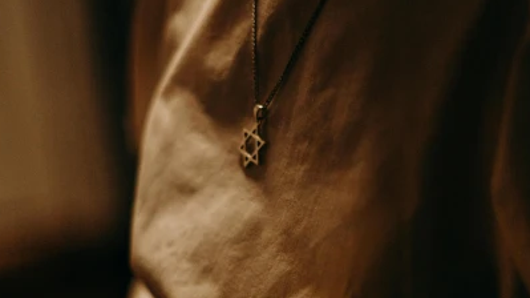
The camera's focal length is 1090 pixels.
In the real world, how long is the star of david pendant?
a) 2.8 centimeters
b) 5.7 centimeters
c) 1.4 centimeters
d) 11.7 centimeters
a
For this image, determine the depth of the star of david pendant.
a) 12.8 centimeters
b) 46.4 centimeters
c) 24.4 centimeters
b
